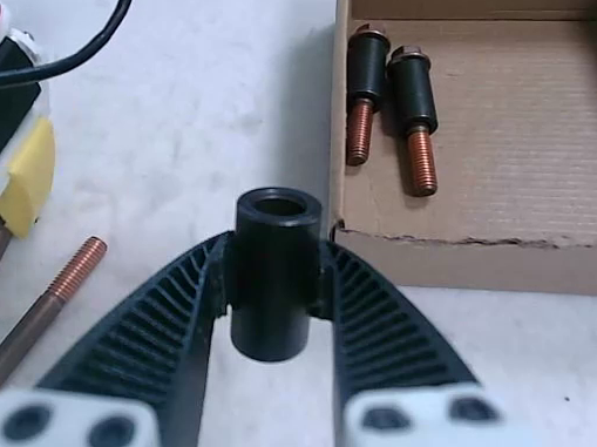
* **farther from lens, the cardboard box or the upright black sleeve:** The cardboard box.
* **the upright black sleeve aperture needed:** 0.022 meters.
* **the cardboard box at (x=490, y=249) ↔ the upright black sleeve at (x=277, y=284) distance:** 0.087 meters.
* **real length of the upright black sleeve:** 0.042 meters.
